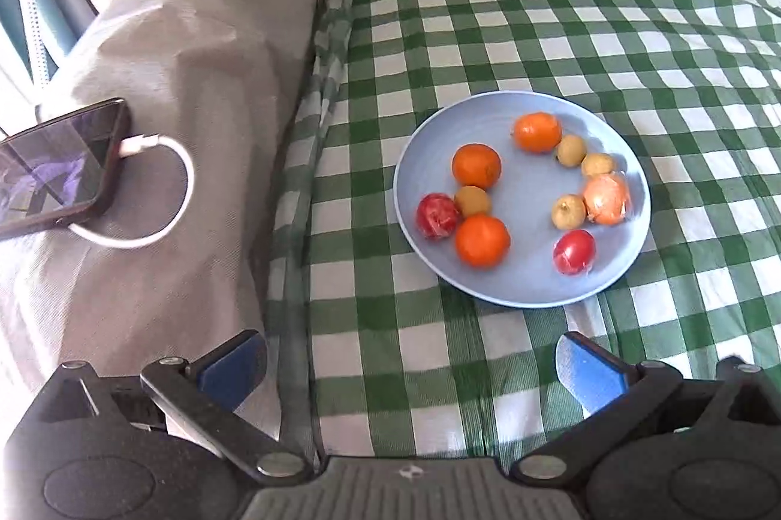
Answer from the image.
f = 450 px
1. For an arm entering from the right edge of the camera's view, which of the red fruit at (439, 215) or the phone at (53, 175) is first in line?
the red fruit
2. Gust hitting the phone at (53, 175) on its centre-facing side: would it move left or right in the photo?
left
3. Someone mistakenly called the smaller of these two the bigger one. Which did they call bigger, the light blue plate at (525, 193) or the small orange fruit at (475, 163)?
the small orange fruit
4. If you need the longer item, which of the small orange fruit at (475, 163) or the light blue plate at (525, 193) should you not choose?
the small orange fruit
